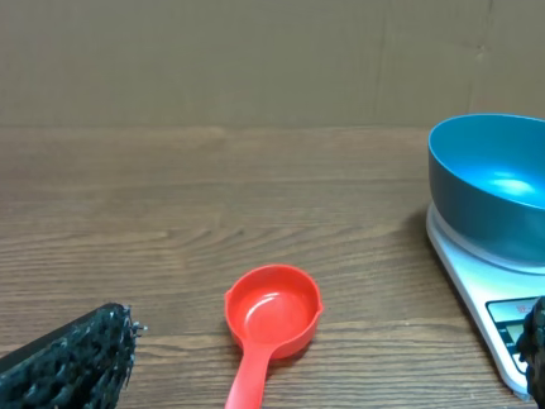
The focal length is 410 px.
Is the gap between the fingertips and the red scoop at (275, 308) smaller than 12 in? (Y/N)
Y.

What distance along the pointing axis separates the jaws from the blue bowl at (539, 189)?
11.1 in.

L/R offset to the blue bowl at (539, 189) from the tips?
7.8 in right.

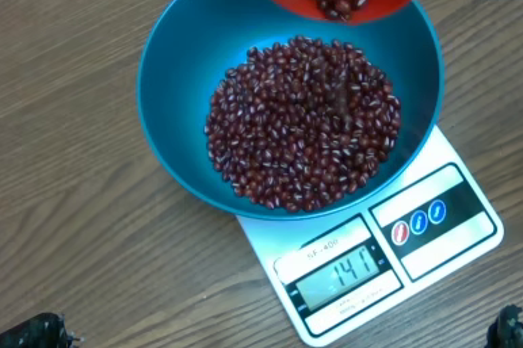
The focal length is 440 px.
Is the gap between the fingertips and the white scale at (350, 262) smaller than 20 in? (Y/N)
Y.

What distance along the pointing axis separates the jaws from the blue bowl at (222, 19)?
9.3 in.

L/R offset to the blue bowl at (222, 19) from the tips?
1.6 in left.

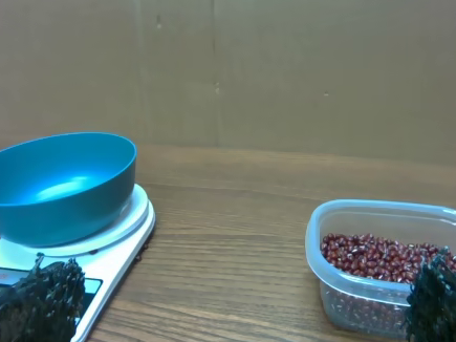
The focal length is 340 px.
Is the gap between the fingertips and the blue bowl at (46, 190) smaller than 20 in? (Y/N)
Y.

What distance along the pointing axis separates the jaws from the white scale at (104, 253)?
7.9 in.

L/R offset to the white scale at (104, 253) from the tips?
5.9 in left.

